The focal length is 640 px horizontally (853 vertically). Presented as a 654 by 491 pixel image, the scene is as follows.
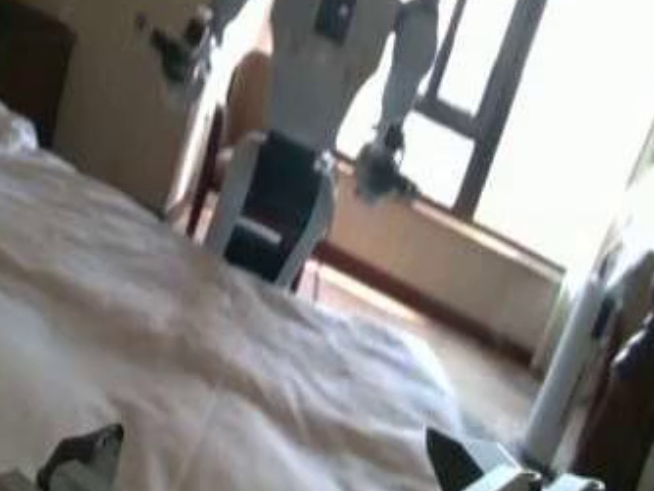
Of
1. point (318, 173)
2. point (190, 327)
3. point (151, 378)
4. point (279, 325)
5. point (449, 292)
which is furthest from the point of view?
point (449, 292)

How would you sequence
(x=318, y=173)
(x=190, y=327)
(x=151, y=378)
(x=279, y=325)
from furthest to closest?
(x=318, y=173) → (x=279, y=325) → (x=190, y=327) → (x=151, y=378)

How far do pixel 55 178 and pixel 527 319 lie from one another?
11.200ft

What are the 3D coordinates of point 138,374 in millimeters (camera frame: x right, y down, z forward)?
(-246, 126, 801)

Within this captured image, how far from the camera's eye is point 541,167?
4.307 m

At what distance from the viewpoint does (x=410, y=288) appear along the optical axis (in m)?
4.103

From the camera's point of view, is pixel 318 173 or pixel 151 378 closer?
pixel 151 378

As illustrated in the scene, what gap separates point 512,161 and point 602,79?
655 millimetres

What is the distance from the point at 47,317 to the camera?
2.682ft

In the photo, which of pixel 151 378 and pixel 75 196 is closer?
pixel 151 378

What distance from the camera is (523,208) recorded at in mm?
4331

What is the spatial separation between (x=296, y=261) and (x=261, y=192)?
19.7 cm

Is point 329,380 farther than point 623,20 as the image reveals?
No

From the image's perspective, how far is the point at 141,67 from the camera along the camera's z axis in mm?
3071

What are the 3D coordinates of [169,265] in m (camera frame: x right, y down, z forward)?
(-0.303, 0.028, 1.187)

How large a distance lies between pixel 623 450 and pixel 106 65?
2.705 meters

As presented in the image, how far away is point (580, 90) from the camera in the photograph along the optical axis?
167.87 inches

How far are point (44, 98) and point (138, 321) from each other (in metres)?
2.295

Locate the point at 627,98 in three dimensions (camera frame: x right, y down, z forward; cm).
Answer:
(185.2, -69.1, 425.9)

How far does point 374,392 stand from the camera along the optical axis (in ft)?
3.584

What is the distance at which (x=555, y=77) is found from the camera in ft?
13.976

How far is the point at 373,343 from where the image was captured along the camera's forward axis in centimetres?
130.2

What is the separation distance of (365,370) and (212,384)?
37.6cm
